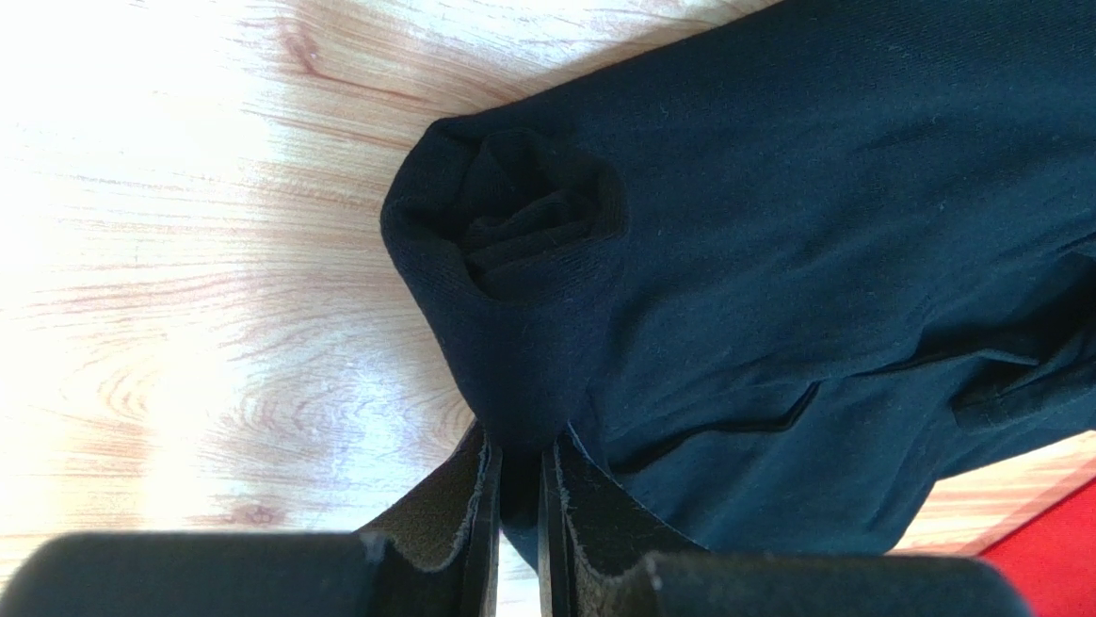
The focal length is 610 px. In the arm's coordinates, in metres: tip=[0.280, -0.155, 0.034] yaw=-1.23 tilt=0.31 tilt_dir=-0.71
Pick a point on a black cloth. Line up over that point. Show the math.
Black cloth: at (753, 251)
Going straight down, the gripper lands at: (499, 357)
Offset right in the picture: about 0.068 m
Offset up in the picture: about 0.026 m
Picture right, in the arm's axes = (cos(yaw), sin(yaw)) = (cos(-1.23), sin(-1.23)) = (0.334, -0.942)
Picture up, in the arm's axes = (-sin(yaw), cos(yaw)) = (0.942, 0.334)
Move = offset right * picture right + offset up * picture up = 0.068 * (0.334, -0.942) + 0.026 * (0.942, 0.334) = (0.047, -0.055) m
Target = tip + move = (0.280, -0.155) + (0.047, -0.055) = (0.327, -0.210) m
Distance to move = sqrt(0.047^2 + (-0.055)^2) = 0.072 m
Lined up to begin with (within 0.02 m)? 0.072 >= 0.02, so no
